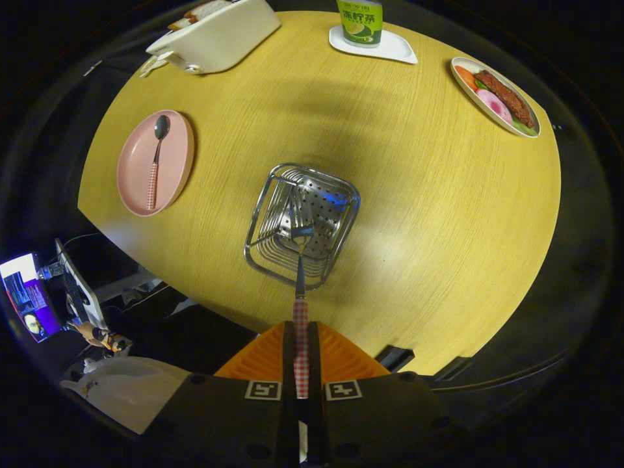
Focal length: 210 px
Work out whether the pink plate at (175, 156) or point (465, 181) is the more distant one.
pink plate at (175, 156)

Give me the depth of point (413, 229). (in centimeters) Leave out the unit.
23.7

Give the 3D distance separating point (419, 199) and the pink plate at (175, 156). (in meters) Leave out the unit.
0.362

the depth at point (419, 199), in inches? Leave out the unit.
9.1

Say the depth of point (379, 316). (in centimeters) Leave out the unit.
26.3

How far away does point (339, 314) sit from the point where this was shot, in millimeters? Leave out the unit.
273

